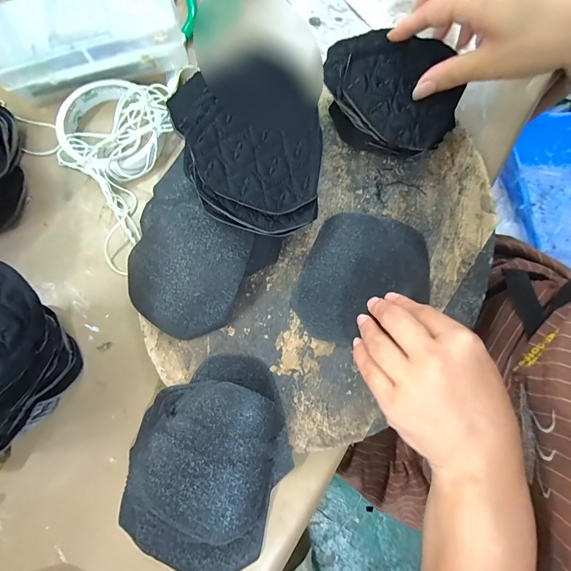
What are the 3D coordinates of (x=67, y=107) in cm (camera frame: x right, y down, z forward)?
(-19.1, -15.6, 28.9)

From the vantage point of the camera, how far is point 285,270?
0.28 m

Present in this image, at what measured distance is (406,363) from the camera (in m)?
0.20

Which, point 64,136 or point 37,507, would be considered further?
point 64,136

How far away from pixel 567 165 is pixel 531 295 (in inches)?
45.13

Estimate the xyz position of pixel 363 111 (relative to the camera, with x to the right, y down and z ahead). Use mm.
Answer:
(64, -143, 271)

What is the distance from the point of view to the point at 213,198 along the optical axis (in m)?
0.24

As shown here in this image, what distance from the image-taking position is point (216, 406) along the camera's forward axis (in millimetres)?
233

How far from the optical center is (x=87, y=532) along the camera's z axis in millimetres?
245

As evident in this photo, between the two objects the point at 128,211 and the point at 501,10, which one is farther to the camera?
the point at 128,211

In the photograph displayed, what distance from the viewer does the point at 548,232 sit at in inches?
41.61

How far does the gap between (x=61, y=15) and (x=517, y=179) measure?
3.462ft

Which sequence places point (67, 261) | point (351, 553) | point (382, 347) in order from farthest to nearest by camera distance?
point (351, 553), point (67, 261), point (382, 347)

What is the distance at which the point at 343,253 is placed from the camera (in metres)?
0.28

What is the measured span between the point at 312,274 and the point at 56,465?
24.7 cm

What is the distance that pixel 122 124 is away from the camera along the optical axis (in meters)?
0.30

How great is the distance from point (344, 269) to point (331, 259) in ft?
0.05

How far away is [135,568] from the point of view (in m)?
0.24

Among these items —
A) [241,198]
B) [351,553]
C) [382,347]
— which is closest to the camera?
[382,347]

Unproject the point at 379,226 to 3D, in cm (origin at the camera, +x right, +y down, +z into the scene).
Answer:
(8.1, -5.1, 28.6)

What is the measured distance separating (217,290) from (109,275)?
0.345ft

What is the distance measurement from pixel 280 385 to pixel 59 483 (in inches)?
7.14

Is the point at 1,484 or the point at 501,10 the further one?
the point at 1,484
